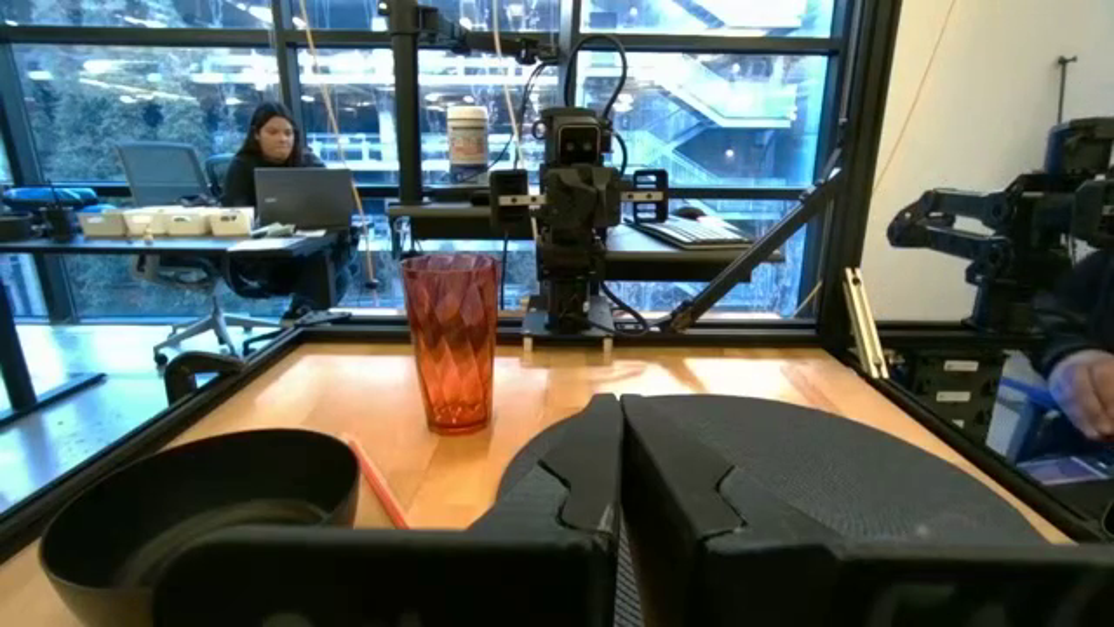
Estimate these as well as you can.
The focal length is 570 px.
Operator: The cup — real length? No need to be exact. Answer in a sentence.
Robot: That's around 169mm.
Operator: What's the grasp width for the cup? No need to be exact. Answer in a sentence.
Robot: It measures about 75mm.
